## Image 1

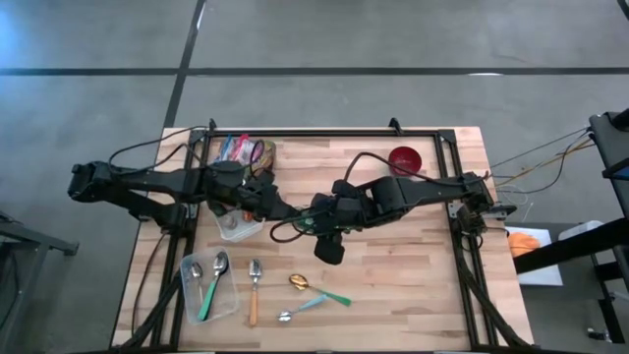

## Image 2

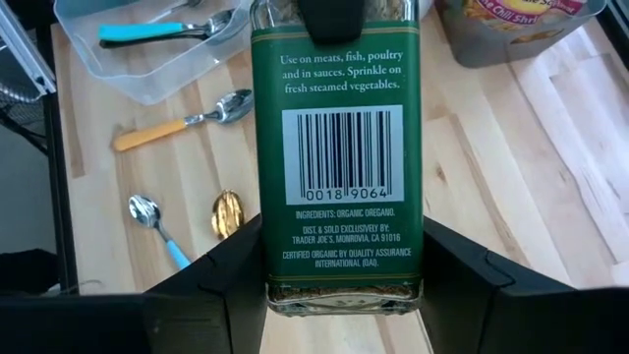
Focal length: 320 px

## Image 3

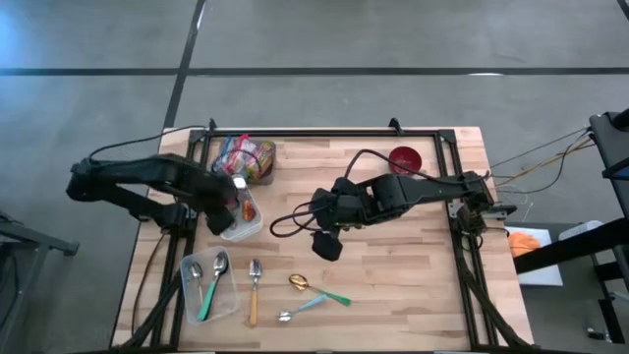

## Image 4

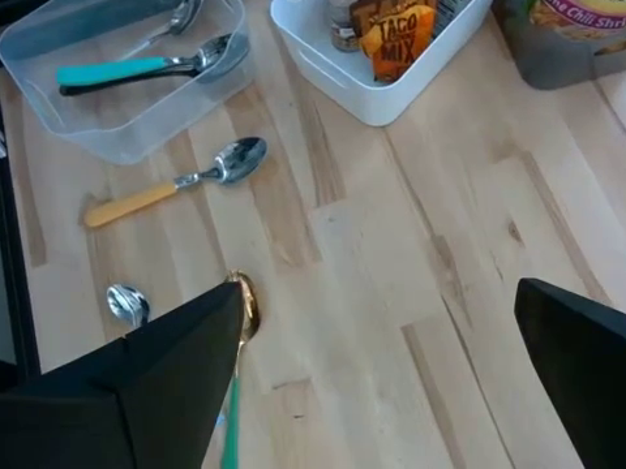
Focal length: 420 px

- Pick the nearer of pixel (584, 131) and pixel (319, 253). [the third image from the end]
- pixel (319, 253)
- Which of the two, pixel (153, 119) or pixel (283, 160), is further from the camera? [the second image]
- Farther: pixel (153, 119)
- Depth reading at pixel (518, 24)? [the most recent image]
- 384 mm or so.
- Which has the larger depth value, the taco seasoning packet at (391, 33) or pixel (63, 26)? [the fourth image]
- Pixel (63, 26) is further away.
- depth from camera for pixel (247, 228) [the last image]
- Pixel (247, 228) sits about 407 mm away.
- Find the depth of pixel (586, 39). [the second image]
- Close to 417 mm.
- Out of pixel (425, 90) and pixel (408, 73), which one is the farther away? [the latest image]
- Looks like pixel (425, 90).
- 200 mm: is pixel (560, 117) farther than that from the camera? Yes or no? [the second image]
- yes
